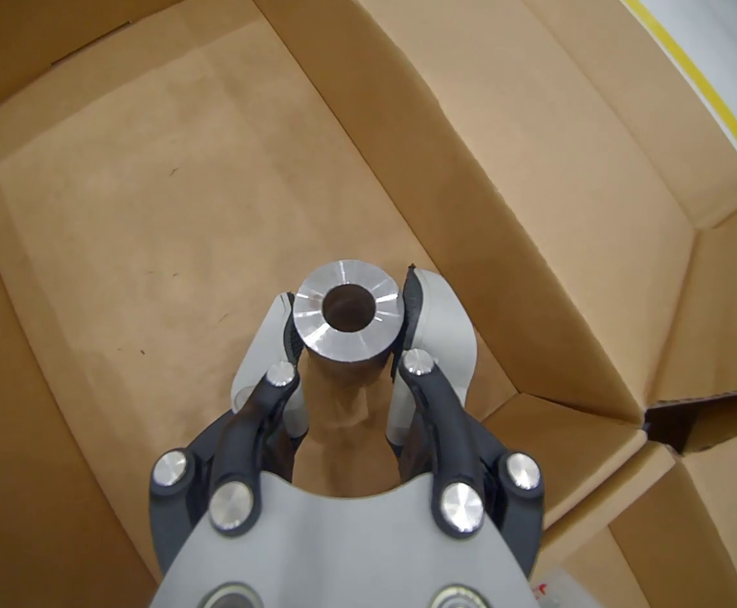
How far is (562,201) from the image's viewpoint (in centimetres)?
11.5

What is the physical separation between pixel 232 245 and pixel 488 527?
15.7cm

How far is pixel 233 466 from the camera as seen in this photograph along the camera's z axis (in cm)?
6.4

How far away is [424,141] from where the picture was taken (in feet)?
0.395

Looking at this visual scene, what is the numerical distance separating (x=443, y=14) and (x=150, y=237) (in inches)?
7.10

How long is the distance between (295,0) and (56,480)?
24.8 cm

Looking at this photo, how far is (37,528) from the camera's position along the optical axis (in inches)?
4.03

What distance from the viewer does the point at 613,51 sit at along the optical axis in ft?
0.694

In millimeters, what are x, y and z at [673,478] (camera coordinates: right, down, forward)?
(112, 64, 107)

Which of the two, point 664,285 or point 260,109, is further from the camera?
point 260,109

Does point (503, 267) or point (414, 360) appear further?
point (503, 267)

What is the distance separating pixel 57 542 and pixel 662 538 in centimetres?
25.5

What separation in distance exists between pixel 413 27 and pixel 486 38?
5.1 cm

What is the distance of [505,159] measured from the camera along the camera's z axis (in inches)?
4.31

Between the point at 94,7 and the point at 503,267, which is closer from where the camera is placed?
the point at 503,267

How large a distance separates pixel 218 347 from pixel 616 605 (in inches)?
10.24

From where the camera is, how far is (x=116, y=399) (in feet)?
0.477

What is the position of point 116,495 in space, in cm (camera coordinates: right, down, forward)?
(-12.3, 9.3, 14.0)

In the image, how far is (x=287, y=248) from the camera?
0.527 ft

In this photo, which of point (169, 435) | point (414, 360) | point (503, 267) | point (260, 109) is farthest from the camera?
point (260, 109)

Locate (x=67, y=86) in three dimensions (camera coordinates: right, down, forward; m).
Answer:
(-0.180, -0.130, 0.159)

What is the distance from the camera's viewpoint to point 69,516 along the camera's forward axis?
0.118m

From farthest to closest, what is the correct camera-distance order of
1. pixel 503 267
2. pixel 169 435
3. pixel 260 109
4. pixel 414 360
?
pixel 260 109 > pixel 169 435 > pixel 503 267 > pixel 414 360
